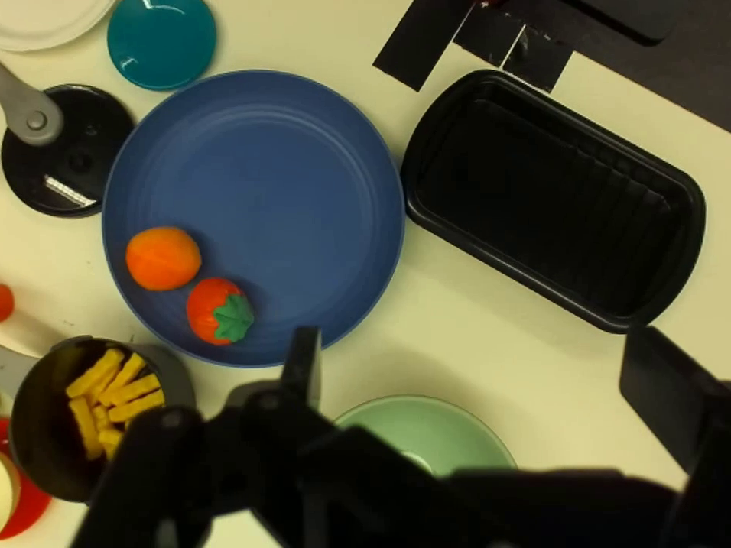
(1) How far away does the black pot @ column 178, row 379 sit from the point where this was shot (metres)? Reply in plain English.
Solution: The black pot @ column 178, row 379 has a depth from the camera of 0.461 metres.
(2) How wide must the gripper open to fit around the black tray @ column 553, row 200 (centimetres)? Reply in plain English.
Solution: The black tray @ column 553, row 200 measures 15.5 centimetres across.
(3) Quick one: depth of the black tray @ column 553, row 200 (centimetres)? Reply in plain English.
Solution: Relative to the camera, the black tray @ column 553, row 200 sits at a depth of 49.9 centimetres.
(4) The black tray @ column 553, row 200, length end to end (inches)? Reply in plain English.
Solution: Physically, the black tray @ column 553, row 200 is about 10.3 inches in length.
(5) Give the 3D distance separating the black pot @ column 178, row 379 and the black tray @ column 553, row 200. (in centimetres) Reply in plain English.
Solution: Measured in 3D, the distance from the black pot @ column 178, row 379 to the black tray @ column 553, row 200 is 35.8 centimetres.
